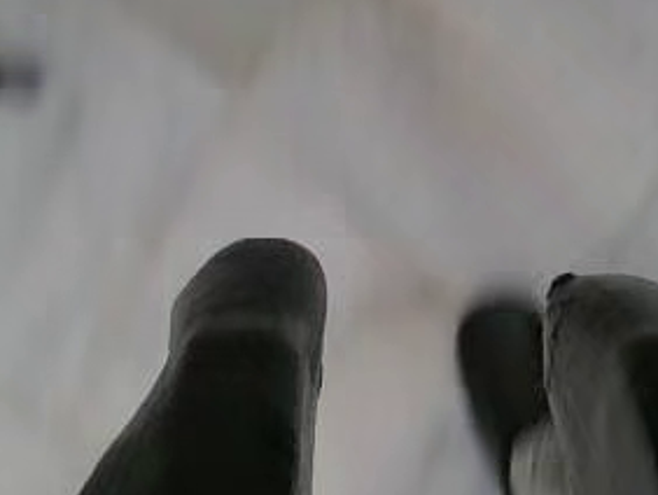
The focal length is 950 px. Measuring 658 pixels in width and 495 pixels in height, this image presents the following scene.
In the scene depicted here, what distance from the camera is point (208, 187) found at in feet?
2.27

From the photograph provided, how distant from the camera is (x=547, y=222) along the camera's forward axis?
65.5 centimetres

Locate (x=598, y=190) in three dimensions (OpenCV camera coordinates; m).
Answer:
(0.185, -0.039, 0.649)

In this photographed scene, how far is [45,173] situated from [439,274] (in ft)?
1.00

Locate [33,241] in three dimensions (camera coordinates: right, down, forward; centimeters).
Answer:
(-22.1, -0.4, 71.9)

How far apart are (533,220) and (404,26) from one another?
0.16m

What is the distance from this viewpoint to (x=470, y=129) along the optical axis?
0.66 meters

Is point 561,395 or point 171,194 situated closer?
point 561,395

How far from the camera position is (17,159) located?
0.72m

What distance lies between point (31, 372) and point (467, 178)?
0.35 meters

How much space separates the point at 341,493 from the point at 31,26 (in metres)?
0.42

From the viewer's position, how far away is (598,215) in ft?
2.13

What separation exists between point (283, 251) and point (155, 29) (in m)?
0.63

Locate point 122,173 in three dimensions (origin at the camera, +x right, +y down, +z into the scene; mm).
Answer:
(-152, -54, 703)

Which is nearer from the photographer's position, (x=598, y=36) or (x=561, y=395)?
(x=561, y=395)

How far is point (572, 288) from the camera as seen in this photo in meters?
0.10

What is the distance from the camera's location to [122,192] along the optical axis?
2.307ft

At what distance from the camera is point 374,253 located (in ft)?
2.21

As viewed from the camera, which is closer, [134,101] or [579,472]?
[579,472]

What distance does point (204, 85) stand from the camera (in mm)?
691

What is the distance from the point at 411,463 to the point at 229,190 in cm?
23.2
